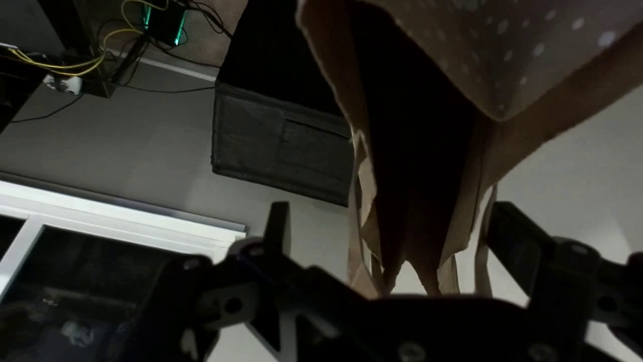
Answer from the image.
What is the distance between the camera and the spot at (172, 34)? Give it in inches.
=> 70.3 in
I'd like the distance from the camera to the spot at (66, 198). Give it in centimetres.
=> 141.9 cm
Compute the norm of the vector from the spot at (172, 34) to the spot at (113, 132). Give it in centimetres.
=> 56.5 cm
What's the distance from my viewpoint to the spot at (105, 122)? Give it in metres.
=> 1.602 m
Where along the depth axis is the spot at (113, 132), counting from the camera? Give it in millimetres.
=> 1593 mm
